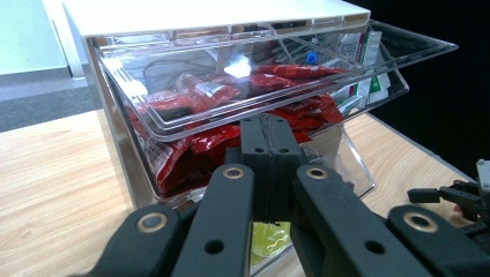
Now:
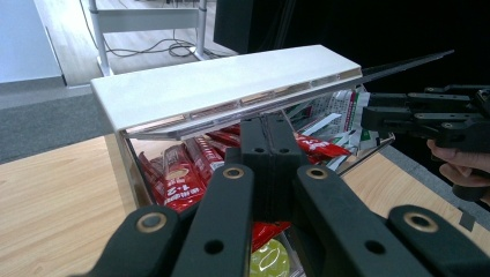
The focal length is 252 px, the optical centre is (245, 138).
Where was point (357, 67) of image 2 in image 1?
[366, 12]
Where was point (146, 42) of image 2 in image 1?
hidden
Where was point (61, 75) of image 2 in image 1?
[67, 66]
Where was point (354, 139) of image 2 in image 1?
[363, 88]
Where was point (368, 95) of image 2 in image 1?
[379, 34]
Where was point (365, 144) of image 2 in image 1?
[375, 96]
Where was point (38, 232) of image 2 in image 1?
[29, 199]
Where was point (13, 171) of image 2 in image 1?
[6, 140]
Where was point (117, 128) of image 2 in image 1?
[83, 35]
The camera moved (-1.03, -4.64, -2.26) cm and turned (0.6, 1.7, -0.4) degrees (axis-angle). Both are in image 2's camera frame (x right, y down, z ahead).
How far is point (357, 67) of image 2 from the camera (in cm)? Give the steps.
In image 1: (366, 12)
Lens distortion: small
Corrected for the turn = (366, 12) rotated by (-0.6, -1.7, 0.4) degrees = (357, 18)
Shift in y = 18 - 67 = -49 px
Pixels from centre = 18 - 138 = -120 px
Depth = (focal length * move down - pixels from centre * move ahead) / shift = (252 * (-4.64) - (-120) * (-2.26)) / (-49) = (-1169.28 - 271.2) / (-49) = -1440.48 / (-49) = 29.4 cm
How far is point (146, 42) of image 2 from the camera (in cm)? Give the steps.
In image 1: hidden, so can't triangulate
Depth: about 221.6 cm
